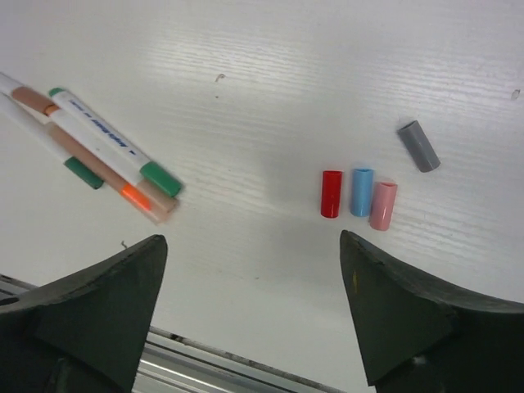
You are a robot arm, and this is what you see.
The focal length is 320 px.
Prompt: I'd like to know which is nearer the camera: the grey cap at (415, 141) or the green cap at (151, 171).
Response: The closer one is the grey cap.

